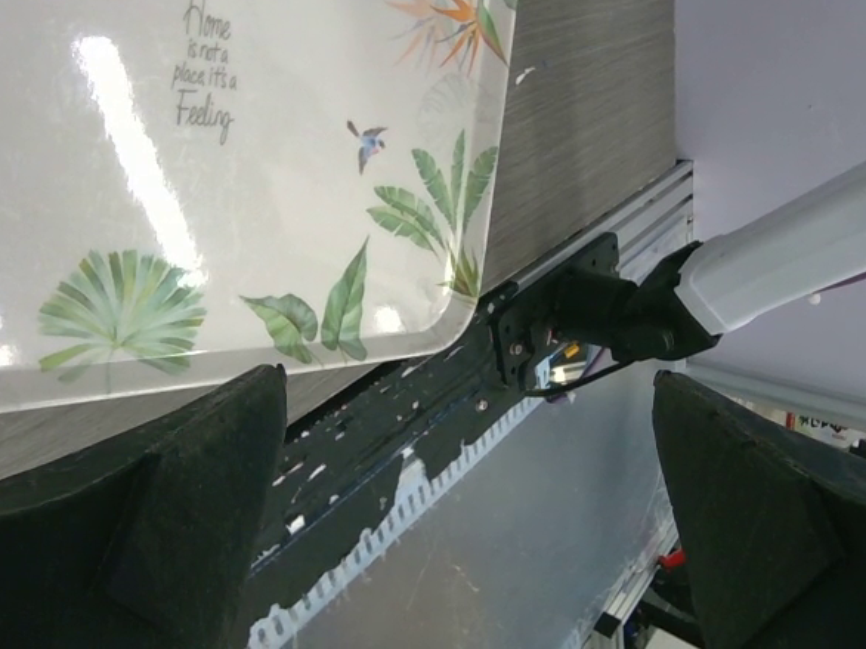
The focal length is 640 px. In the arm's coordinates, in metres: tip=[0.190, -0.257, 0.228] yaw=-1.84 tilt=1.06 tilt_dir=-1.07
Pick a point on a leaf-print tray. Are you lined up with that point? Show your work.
Leaf-print tray: at (176, 123)
Where the gripper would land if it went straight down: (95, 275)
Offset right in the image ≈ 0.040 m
Offset up in the image ≈ 0.064 m
Image right, in the arm's axes = (cos(yaw), sin(yaw)) = (cos(-1.84), sin(-1.84)) = (-0.266, -0.964)
Image up, in the arm's axes = (-sin(yaw), cos(yaw)) = (0.964, -0.266)
Move = offset right × image right + offset up × image up = 0.040 × (-0.266, -0.964) + 0.064 × (0.964, -0.266) = (0.051, -0.056) m
Goal = tip + move = (0.190, -0.257) + (0.051, -0.056) = (0.241, -0.313) m
Distance to move = √(0.051² + (-0.056)²) = 0.076 m
Lined up (within 0.02 m)? 0.076 ≥ 0.02, so no
